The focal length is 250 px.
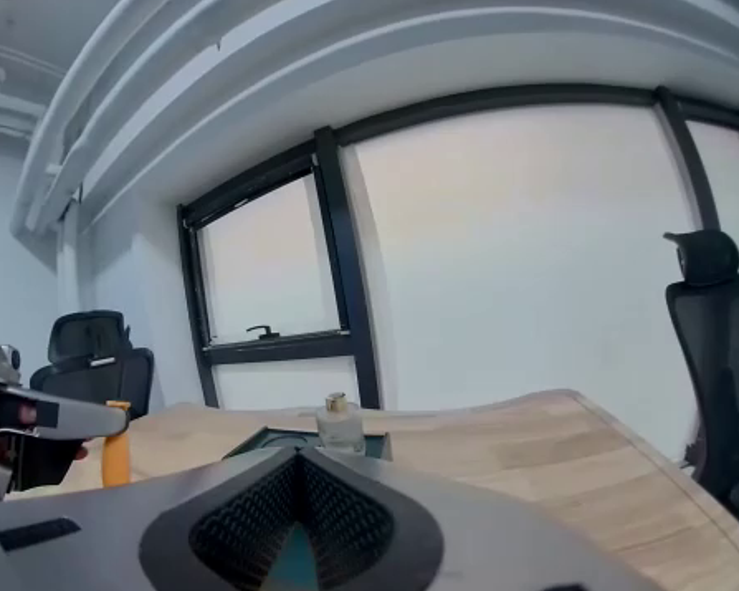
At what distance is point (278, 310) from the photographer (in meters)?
1.050

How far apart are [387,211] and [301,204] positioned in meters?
0.360

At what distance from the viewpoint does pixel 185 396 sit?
3.084ft

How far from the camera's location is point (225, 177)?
3.414ft

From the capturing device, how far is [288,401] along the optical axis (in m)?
1.026

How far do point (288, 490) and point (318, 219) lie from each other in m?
1.026

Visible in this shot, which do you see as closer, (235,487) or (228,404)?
(235,487)

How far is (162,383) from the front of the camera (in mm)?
838

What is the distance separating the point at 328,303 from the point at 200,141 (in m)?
0.863

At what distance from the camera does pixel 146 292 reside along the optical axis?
2.797ft

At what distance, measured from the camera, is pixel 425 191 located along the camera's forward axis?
952mm

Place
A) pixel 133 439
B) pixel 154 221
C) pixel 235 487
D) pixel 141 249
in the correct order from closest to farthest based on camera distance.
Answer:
pixel 235 487 → pixel 133 439 → pixel 141 249 → pixel 154 221

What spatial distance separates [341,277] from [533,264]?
0.702 meters

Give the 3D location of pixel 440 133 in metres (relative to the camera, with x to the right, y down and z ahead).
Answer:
(0.303, -0.636, 0.936)

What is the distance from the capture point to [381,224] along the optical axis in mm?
983

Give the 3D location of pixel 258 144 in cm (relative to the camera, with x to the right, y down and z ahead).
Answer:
(-42.9, -64.8, 90.8)

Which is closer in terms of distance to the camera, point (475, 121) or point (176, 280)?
point (475, 121)

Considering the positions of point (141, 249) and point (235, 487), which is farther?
point (141, 249)

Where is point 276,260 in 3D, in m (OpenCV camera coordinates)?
(-0.400, -0.160, 1.046)

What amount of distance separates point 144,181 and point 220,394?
119.1 cm

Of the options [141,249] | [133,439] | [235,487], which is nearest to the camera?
[235,487]

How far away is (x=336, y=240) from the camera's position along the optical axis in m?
0.916

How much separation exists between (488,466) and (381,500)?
0.411m
